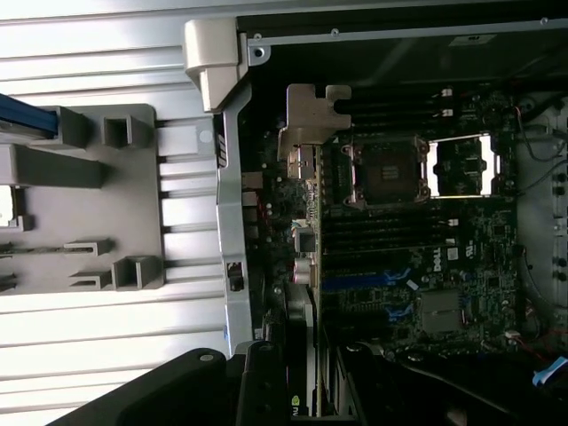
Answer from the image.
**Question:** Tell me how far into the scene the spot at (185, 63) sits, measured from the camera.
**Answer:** The distance between the camera and the spot at (185, 63) comes out to 231 mm.

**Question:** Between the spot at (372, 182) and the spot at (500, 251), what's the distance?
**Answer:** From the spot at (372, 182) to the spot at (500, 251) it is 168 mm.

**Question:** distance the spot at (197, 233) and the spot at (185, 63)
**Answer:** The distance separating the spot at (197, 233) and the spot at (185, 63) is roughly 208 mm.

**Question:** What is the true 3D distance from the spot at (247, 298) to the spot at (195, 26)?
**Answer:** The distance from the spot at (247, 298) to the spot at (195, 26) is 180 mm.

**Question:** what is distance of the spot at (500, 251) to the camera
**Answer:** The distance from the camera to the spot at (500, 251) is 390 mm.

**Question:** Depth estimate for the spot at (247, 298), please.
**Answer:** The spot at (247, 298) has a depth from the camera of 235 mm.

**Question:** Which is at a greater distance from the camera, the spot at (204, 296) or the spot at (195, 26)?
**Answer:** Between the spot at (204, 296) and the spot at (195, 26), the object deeper in the scene is the spot at (204, 296).

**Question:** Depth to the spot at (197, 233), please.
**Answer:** The spot at (197, 233) has a depth from the camera of 397 mm.

